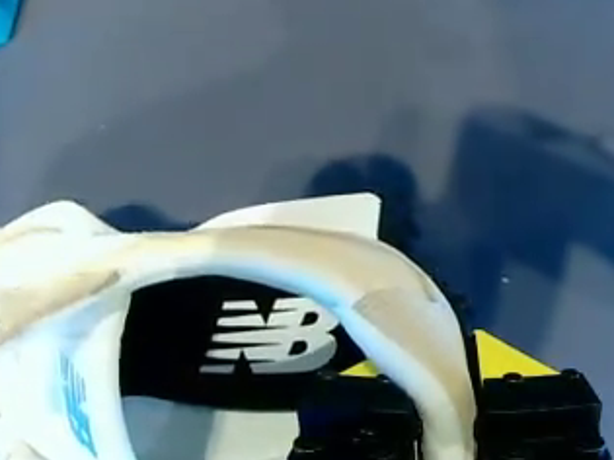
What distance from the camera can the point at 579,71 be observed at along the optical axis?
245 mm

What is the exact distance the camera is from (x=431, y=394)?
0.266ft

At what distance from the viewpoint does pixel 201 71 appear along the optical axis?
0.258 metres

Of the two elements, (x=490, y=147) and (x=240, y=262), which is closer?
(x=240, y=262)

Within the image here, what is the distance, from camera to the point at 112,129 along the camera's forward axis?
263 mm

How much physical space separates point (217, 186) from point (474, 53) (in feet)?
0.644

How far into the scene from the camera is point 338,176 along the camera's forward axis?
10.12 inches

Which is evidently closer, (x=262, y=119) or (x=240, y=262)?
(x=240, y=262)

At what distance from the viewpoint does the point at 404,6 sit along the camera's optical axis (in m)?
0.250

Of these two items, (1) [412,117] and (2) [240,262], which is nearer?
(2) [240,262]

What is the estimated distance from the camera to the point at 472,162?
0.252 m

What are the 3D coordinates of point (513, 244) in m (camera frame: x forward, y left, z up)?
(0.254, -0.139, -0.012)

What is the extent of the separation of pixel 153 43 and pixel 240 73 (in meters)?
0.074

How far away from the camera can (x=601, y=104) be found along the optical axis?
245 mm

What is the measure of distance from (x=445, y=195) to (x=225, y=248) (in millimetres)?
188

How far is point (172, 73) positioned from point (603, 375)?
0.397 m

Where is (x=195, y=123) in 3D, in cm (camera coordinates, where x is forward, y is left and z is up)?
(26.0, 7.6, 6.6)

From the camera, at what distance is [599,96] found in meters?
0.245

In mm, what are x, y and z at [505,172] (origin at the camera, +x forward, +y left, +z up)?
(252, -133, 38)

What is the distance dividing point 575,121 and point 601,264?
0.113 meters

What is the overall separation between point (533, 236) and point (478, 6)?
0.175 metres
